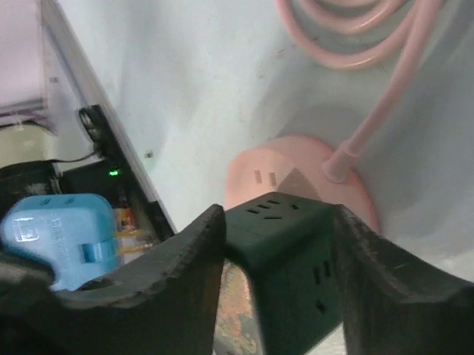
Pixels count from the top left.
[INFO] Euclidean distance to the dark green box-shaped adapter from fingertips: 4.0 cm
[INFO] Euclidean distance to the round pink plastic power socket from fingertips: 5.2 cm
